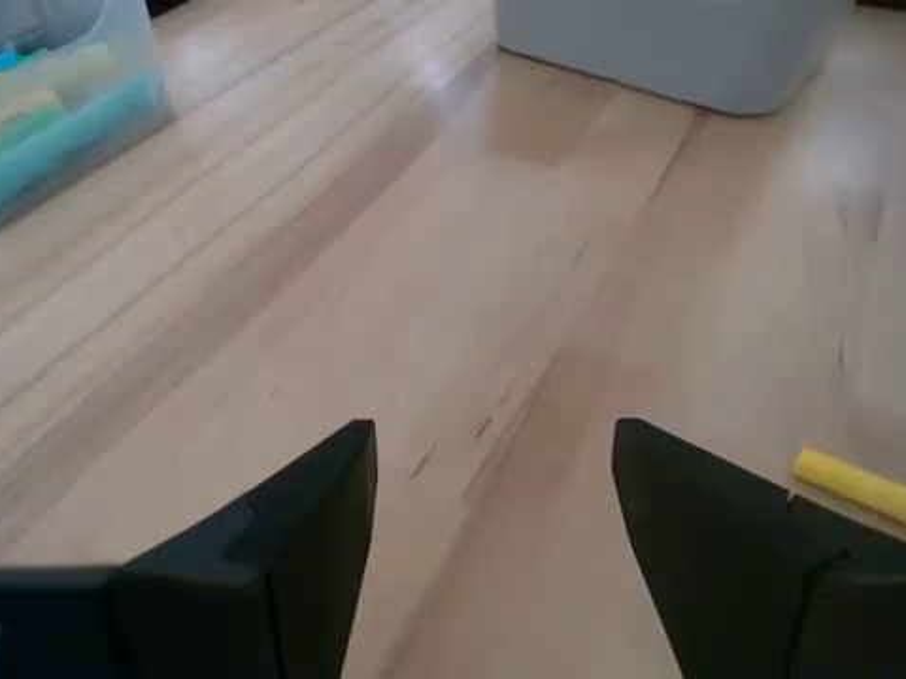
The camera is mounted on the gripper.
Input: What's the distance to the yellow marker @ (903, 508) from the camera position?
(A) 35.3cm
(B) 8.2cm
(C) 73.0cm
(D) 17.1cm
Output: (D)
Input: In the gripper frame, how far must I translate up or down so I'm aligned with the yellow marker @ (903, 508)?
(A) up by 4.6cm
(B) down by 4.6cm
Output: (B)
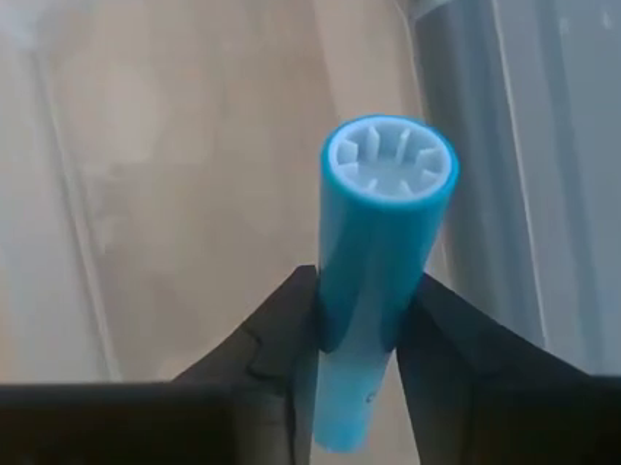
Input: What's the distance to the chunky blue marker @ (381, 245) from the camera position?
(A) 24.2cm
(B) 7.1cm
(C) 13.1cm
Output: (B)
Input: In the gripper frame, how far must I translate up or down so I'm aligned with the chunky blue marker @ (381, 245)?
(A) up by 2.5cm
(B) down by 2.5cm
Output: (A)
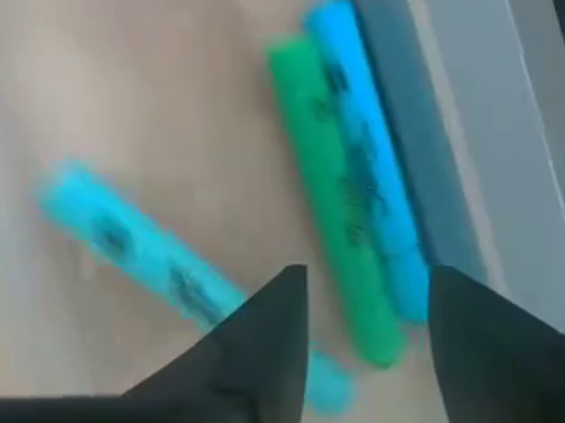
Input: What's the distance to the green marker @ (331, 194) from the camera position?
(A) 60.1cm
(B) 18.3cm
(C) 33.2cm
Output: (B)
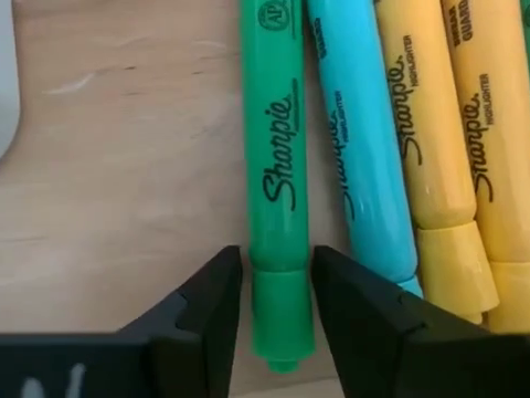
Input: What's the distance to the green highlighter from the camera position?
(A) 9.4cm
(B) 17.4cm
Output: (A)
